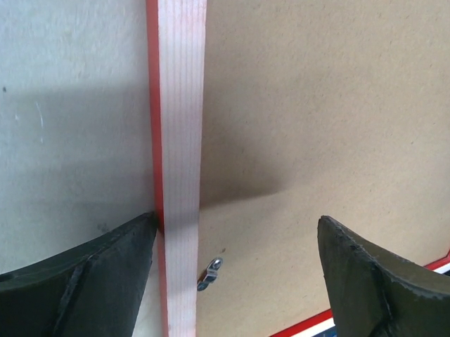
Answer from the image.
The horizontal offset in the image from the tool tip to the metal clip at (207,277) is two centimetres to the left.
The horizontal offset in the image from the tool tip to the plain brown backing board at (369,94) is eight centimetres to the right.
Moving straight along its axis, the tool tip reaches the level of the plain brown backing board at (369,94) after seven centimetres.
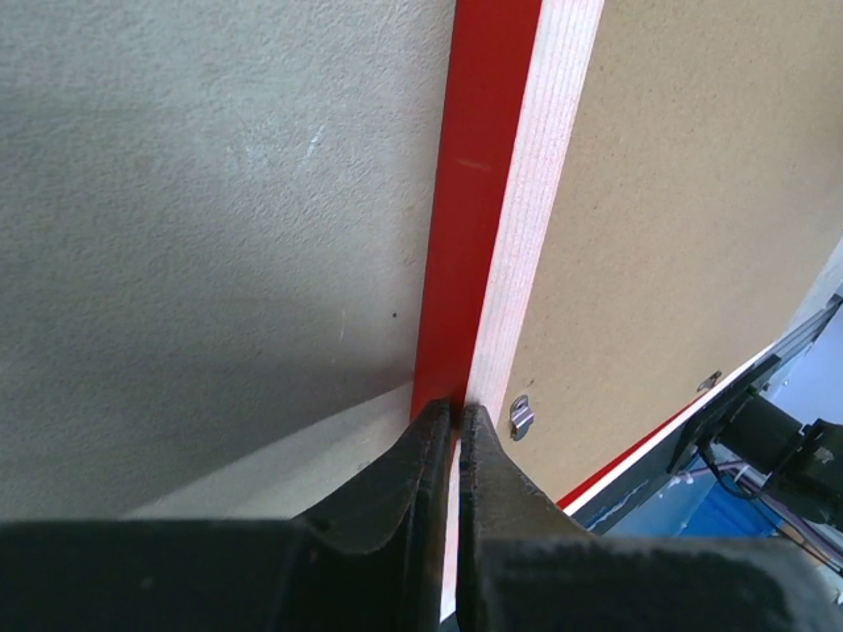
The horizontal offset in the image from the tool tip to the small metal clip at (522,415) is two centimetres to the right.
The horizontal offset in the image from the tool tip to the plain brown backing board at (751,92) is ten centimetres to the right.
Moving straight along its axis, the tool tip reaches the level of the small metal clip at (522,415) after three centimetres.
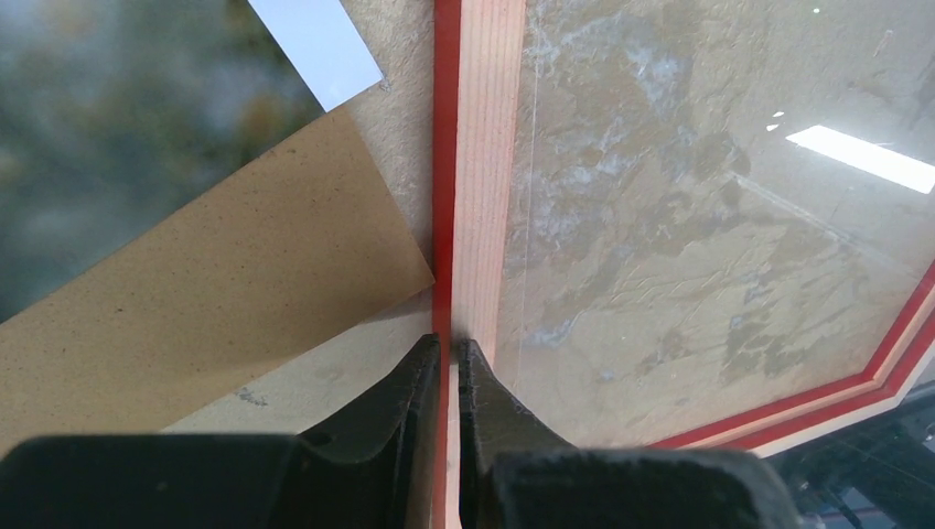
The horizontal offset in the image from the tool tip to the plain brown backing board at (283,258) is five centimetres to the left.
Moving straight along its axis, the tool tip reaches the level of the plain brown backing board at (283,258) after one centimetre.
